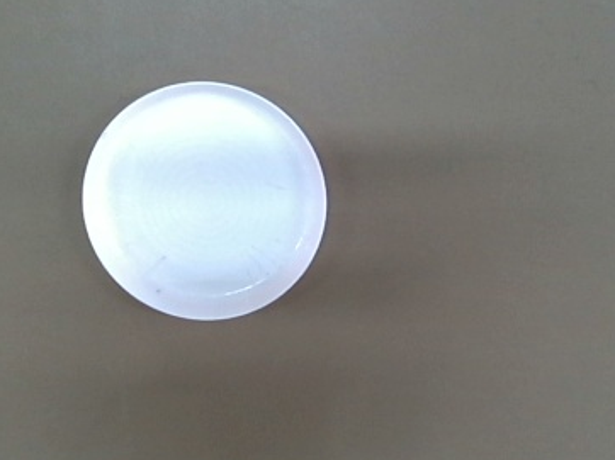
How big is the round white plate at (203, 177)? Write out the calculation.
Physical span ≈ 18.5 cm
Opposite edges: (82, 200), (325, 200)
Span in pixels = 325 − 82 = 243 px
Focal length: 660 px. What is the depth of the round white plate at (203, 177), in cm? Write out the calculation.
Distance from the camera = focal length × physical span / span in pixels = 660 × 18.5 / 243 = 50.2 cm
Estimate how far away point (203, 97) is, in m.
0.486
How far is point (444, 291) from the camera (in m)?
0.541
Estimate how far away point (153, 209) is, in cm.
51.2
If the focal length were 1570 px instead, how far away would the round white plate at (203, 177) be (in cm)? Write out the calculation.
Distance from the camera = focal length × physical span / span in pixels = 1570 × 18.5 / 243 = 119.5 cm
